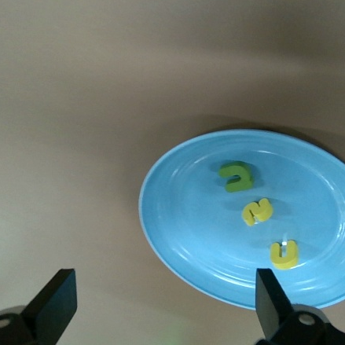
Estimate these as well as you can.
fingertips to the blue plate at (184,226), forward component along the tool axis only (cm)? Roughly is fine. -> 12 cm.
